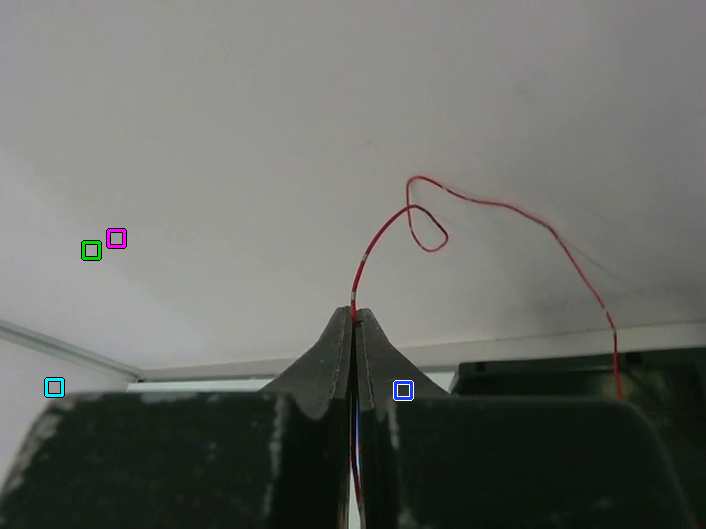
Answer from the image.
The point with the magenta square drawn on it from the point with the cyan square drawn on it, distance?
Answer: About 73.4 cm.
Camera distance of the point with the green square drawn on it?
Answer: About 41.6 cm.
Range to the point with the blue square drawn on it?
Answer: About 7.9 cm.
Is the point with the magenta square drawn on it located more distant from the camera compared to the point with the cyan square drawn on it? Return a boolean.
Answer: False
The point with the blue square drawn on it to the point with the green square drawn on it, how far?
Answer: About 43.3 cm.
